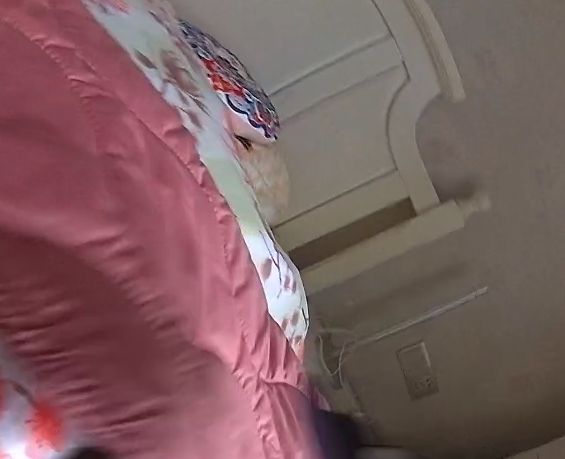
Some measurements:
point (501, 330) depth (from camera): 103.8 cm
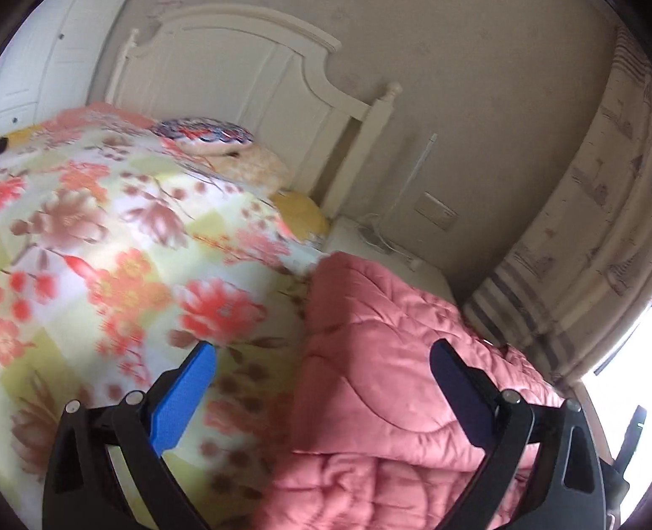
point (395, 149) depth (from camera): 93.2 cm
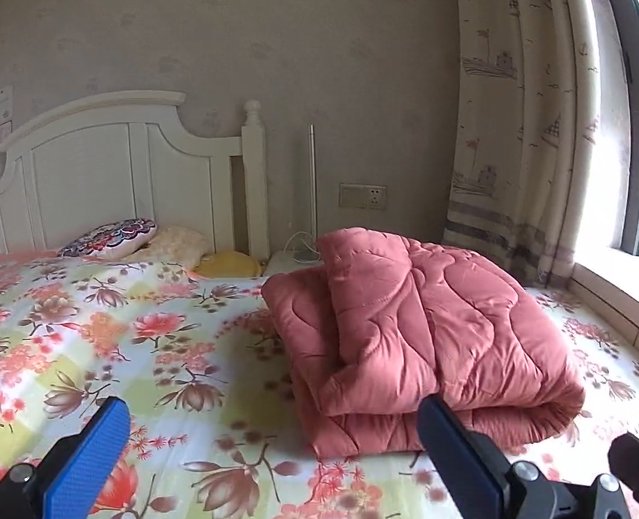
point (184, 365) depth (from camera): 37.0 cm
